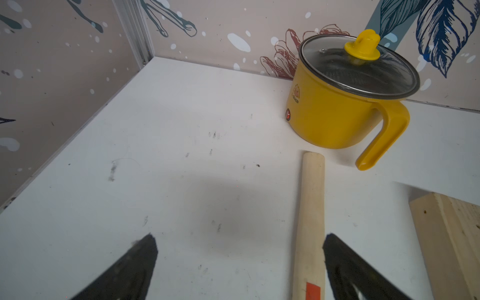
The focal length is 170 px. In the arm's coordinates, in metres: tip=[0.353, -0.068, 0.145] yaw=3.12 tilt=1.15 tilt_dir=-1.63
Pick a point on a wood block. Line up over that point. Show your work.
Wood block: at (434, 218)
Going straight down, the gripper lands at: (229, 268)
Offset right in the picture ≈ 0.261 m
Offset up in the picture ≈ 0.048 m
Picture right, in the arm's axes = (cos(yaw), sin(yaw)) = (cos(3.12), sin(3.12)) = (-1.000, 0.022)
Picture up, in the arm's axes = (-sin(yaw), cos(yaw)) = (-0.022, -1.000)
Move = offset right × picture right + offset up × picture up = 0.261 × (-1.000, 0.022) + 0.048 × (-0.022, -1.000) = (-0.262, -0.042) m
Target = tip + move = (0.353, -0.068) + (-0.262, -0.042) = (0.091, -0.110) m
Distance to move = √((-0.262)² + (-0.042)²) = 0.265 m
Lined up already (within 0.02 m)? 0.265 ≥ 0.02, so no
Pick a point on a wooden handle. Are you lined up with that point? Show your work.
Wooden handle: at (309, 267)
Going straight down, the gripper lands at: (229, 268)
Offset right in the picture ≈ 0.087 m
Offset up in the picture ≈ -0.001 m
Picture right, in the arm's axes = (cos(yaw), sin(yaw)) = (cos(3.12), sin(3.12)) = (-1.000, 0.022)
Picture up, in the arm's axes = (-sin(yaw), cos(yaw)) = (-0.022, -1.000)
Move = offset right × picture right + offset up × picture up = 0.087 × (-1.000, 0.022) + (-0.001) × (-0.022, -1.000) = (-0.087, 0.003) m
Target = tip + move = (0.353, -0.068) + (-0.087, 0.003) = (0.266, -0.065) m
Distance to move = √((-0.087)² + 0.003²) = 0.087 m
Lined up (within 0.02 m)? 0.087 ≥ 0.02, so no
